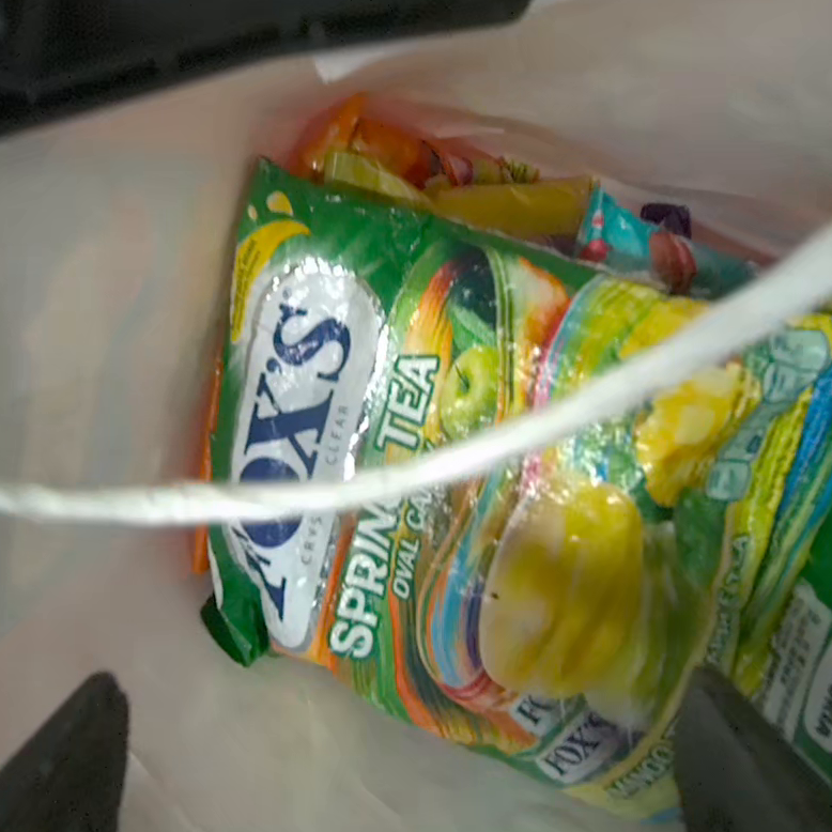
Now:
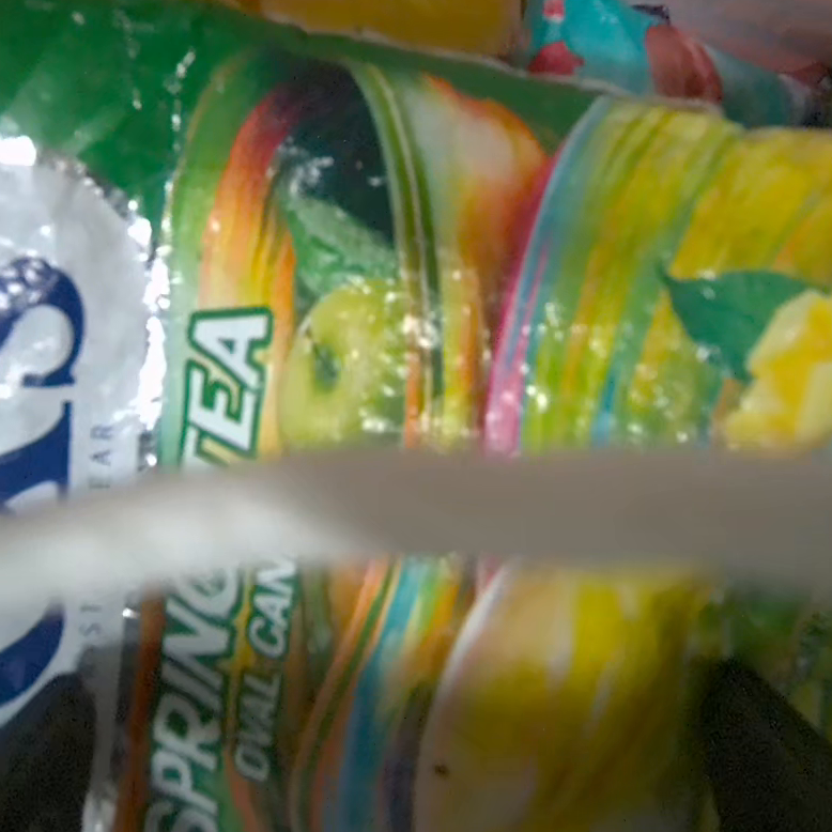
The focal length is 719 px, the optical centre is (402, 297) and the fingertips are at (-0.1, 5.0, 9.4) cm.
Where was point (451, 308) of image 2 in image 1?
[519, 361]
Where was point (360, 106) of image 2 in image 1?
[488, 268]
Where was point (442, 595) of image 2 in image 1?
[504, 497]
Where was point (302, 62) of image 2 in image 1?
[465, 246]
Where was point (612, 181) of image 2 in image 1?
[597, 312]
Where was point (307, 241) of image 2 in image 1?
[458, 326]
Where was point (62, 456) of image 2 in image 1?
[323, 417]
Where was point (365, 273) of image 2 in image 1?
[482, 342]
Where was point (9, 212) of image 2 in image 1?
[330, 297]
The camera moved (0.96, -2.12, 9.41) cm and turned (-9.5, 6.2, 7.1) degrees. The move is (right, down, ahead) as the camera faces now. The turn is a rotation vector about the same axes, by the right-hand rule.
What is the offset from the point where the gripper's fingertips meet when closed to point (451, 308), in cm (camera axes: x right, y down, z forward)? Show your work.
Match in image 1: (519, 361)
Lens distortion: small, but non-square pixels can throw off triangulation
Estimated depth ≈ 8.0 cm
Right of the camera = (x - centre x) × depth / focal length = (451 - 402) × 8.0 / 719 = 0.5 cm
Down from the camera = (y - centre y) × depth / focal length = (308 - 297) × 8.0 / 719 = 0.1 cm
From the fingertips = (right, down, depth) - fingertips = (0.5, 0.1, 8.0) - (-0.1, 5.0, 9.4) = (0.6, -4.9, -1.4) cm
Between the fingers? no
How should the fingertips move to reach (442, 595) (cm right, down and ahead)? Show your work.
Match in image 1: (504, 497)
Lens distortion: small
Corrected for the turn = (504, 497) rotated by (9.5, -6.2, -7.1) degrees = (439, 363)
Disparity in y = 363 - 595 = -232 px
Pixels from centre = 363 - 297 = 66 px
Depth = (focal length × move down - pixels from centre × move ahead) / disparity = (719 × (-2.12) - 66 × 9.41) / (-232) = (-1524.28 - 621.06) / (-232) = -2145.34 / (-232) = 9.2 cm
Right of the camera ≈ 0.5 cm
Down from the camera ≈ 3.6 cm
From the fingertips = (right, down, depth) - fingertips = (0.5, 3.6, 9.2) - (-0.1, 5.0, 9.4) = (0.6, -1.4, -0.2) cm
Between the fingers? maybe
